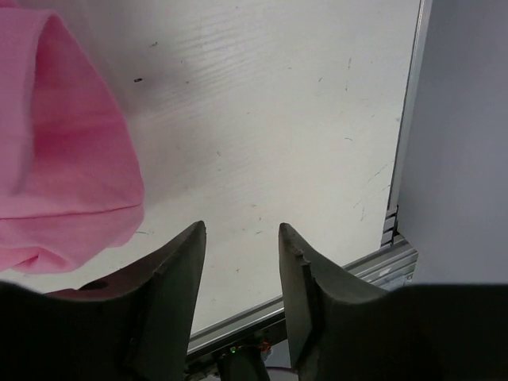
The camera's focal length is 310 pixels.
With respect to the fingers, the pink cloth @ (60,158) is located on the left.
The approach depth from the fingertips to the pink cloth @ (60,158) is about 0.023 m.
